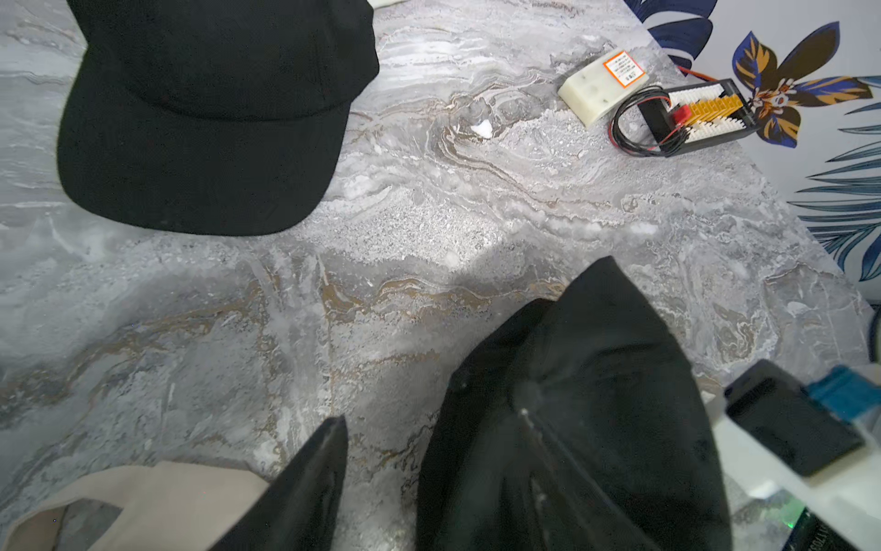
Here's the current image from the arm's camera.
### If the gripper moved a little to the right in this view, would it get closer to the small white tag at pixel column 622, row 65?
yes

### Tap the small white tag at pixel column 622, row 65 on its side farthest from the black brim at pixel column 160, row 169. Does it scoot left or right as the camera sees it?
left

